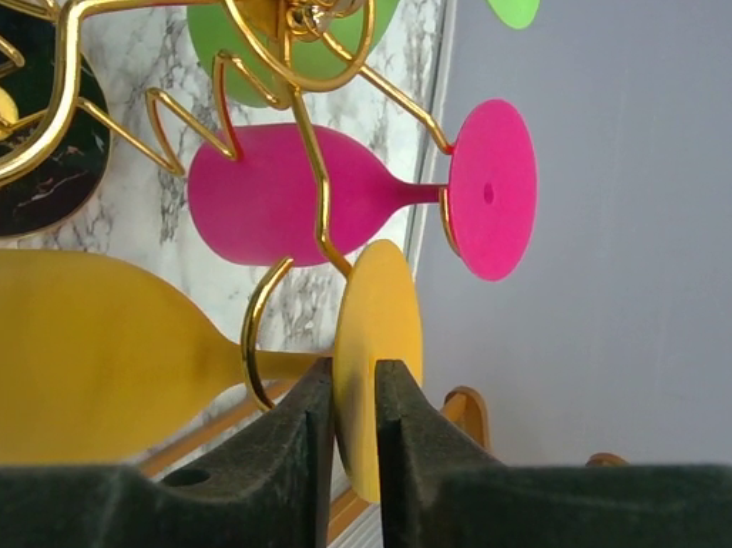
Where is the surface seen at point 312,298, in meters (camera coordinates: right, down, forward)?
(-0.056, 0.026, 0.589)

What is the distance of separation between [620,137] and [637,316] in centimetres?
20.3

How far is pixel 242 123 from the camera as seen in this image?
513mm

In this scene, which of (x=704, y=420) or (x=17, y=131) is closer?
(x=17, y=131)

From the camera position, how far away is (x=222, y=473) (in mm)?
75

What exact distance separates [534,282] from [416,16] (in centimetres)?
37.0

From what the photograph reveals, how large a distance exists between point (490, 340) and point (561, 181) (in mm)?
205

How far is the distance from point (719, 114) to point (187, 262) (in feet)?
1.773

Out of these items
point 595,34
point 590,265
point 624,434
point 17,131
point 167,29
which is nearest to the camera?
point 17,131

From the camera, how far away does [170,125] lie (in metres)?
0.457

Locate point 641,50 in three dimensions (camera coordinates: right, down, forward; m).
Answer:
(0.311, -0.252, 0.628)

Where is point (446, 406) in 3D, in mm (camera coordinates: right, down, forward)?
(74, 123, 512)

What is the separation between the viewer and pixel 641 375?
555 mm

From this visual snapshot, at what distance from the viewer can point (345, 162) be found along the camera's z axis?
26.8 cm

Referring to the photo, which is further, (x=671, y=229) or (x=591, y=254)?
(x=591, y=254)

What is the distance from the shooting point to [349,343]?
139 millimetres

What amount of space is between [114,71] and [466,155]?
0.320 metres

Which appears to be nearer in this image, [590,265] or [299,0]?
[299,0]

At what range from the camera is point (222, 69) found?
0.221 meters

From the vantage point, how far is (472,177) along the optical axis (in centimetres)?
22.3

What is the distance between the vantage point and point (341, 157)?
0.270 metres

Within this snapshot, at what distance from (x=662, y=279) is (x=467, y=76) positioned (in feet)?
1.249

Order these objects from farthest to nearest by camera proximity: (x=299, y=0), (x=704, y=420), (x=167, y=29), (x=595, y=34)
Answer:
(x=595, y=34) → (x=704, y=420) → (x=167, y=29) → (x=299, y=0)
